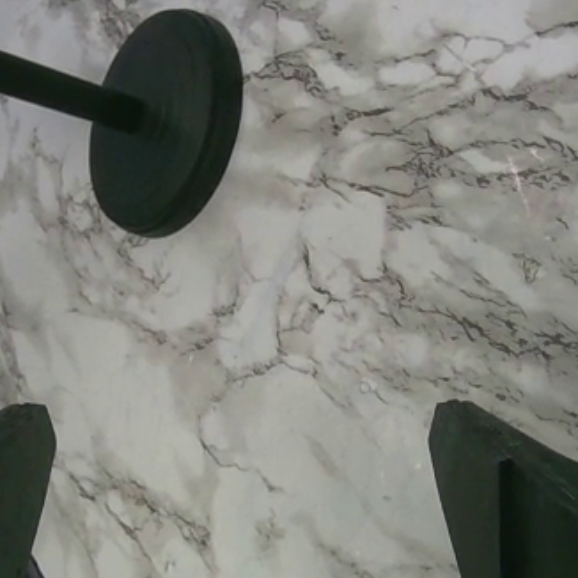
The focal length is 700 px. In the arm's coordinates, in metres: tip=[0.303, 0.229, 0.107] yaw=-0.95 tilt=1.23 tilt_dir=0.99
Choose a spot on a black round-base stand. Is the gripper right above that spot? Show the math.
Black round-base stand: pixel (164, 110)
Going straight down, the gripper lands at: (469, 430)
Offset right in the picture ≈ -0.130 m
Offset up in the picture ≈ 0.151 m
Picture right, in the arm's axes = (cos(yaw), sin(yaw)) = (cos(-0.95), sin(-0.95)) = (0.582, -0.813)
Picture up, in the arm's axes = (-sin(yaw), cos(yaw)) = (0.813, 0.582)
Move = offset right × picture right + offset up × picture up = -0.130 × (0.582, -0.813) + 0.151 × (0.813, 0.582) = (0.047, 0.194) m
Goal = tip + move = (0.303, 0.229) + (0.047, 0.194) = (0.350, 0.423) m
Length of the move = √(0.047² + 0.194²) = 0.200 m
Lined up (within 0.02 m)? 0.200 ≥ 0.02, so no
